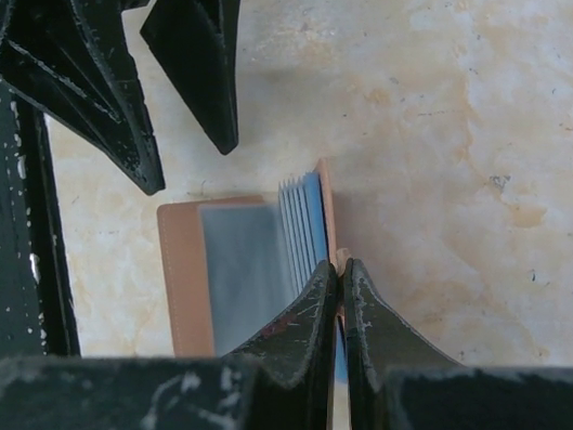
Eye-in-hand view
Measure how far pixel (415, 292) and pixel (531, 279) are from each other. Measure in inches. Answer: 2.6
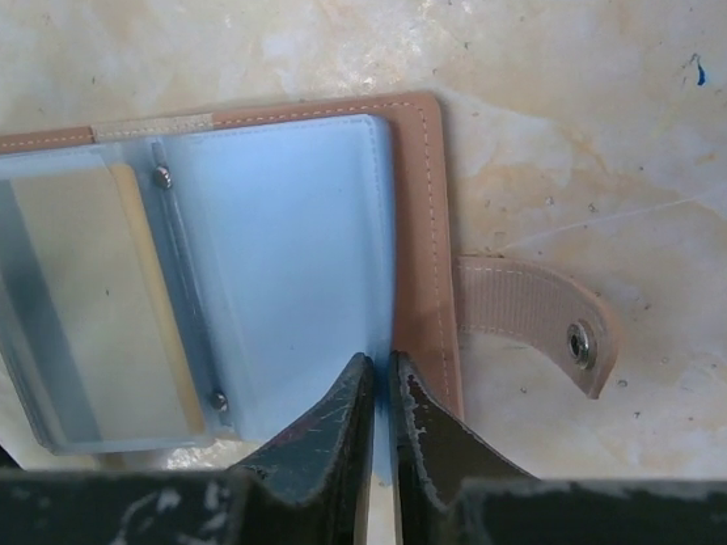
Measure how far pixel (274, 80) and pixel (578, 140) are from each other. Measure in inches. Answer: 3.0
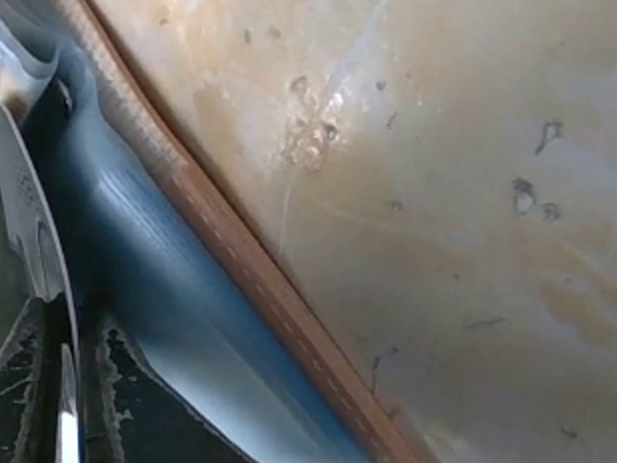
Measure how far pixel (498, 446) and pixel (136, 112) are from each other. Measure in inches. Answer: 2.4
